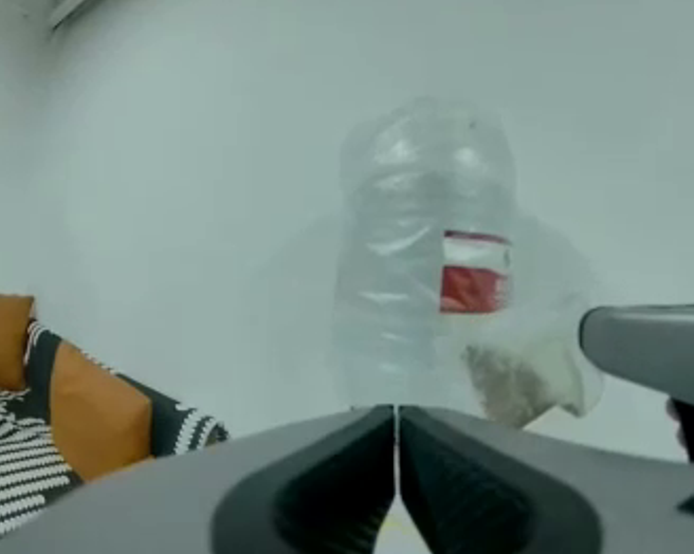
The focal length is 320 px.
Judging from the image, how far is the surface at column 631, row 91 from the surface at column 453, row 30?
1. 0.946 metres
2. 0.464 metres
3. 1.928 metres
2.
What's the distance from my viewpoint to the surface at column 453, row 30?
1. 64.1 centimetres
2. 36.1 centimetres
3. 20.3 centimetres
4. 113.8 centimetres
1.
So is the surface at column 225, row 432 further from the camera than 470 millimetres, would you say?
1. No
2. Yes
2.
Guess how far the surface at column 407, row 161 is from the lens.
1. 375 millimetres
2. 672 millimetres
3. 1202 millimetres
1.
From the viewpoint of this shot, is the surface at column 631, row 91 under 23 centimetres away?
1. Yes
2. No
2.
